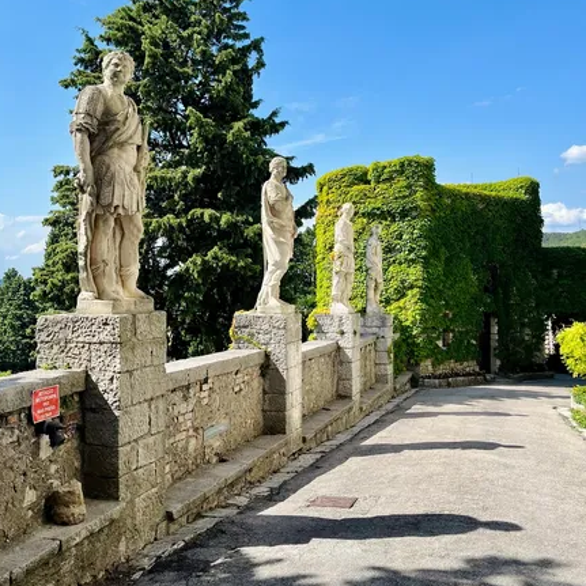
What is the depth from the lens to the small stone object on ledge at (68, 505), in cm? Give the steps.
Edges: (72, 480), (72, 525)
Physical size across the view ≈ 30.3 cm
Size in pixels = 525 − 480 = 45 px
Focal length ≈ 650 px
Depth = focal length × physical size / size in pixels = 650 × 30.3 / 45 = 437.7 cm
